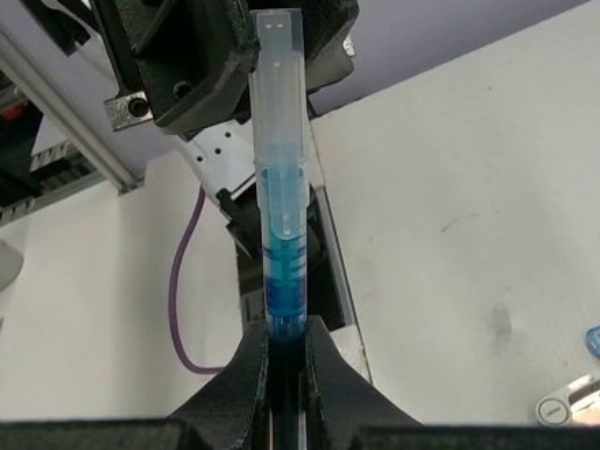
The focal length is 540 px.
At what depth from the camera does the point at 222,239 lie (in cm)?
68.5

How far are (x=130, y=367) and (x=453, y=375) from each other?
0.367m

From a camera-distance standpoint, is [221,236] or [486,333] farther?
[221,236]

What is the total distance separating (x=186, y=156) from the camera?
1.633 ft

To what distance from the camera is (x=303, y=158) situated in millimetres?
108

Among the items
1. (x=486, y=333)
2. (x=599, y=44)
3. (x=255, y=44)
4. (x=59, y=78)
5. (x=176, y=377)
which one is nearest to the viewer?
(x=255, y=44)

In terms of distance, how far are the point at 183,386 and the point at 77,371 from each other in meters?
0.167

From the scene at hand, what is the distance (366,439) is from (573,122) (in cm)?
63.5

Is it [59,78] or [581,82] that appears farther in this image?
[59,78]

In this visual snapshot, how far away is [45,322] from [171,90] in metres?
0.683

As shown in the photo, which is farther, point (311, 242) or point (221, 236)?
point (221, 236)

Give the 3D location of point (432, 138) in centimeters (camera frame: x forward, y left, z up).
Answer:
(65.6, -16.1, 10.5)

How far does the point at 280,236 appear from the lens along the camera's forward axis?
0.113m

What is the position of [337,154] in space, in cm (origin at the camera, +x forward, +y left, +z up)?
(70.6, -4.9, 9.1)

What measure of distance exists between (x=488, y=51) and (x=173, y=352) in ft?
1.803

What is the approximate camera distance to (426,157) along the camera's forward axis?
64.2 centimetres

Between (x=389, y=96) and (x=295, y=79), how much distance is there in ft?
2.175

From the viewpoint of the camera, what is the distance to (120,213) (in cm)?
80.8

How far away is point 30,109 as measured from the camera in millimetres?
1402

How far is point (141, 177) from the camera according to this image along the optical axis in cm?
84.4

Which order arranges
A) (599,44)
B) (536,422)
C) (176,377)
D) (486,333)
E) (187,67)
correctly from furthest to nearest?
1. (599,44)
2. (176,377)
3. (486,333)
4. (536,422)
5. (187,67)

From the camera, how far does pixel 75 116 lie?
74.4 centimetres

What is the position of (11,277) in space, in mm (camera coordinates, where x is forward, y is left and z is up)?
(815, 444, -81)
